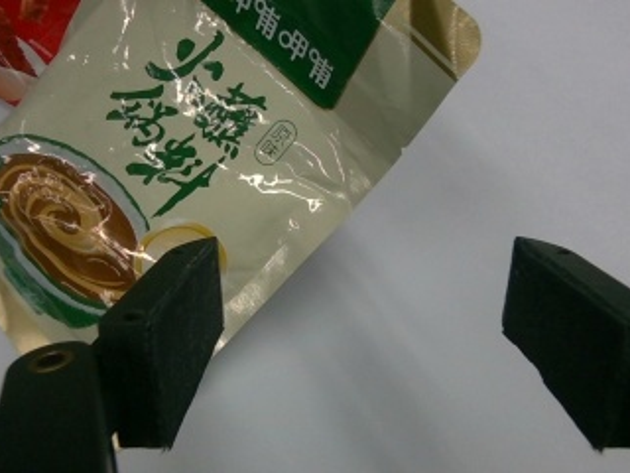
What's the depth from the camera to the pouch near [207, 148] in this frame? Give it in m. About 0.148 meters
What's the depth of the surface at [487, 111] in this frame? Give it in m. About 0.224 meters
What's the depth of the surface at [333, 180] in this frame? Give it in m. About 0.147 meters
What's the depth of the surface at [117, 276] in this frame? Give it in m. About 0.138 meters
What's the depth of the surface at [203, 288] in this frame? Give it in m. About 0.073 meters
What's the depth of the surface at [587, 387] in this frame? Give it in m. About 0.075 meters
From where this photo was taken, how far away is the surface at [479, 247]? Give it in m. About 0.189 meters
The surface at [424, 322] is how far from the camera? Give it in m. About 0.171 meters
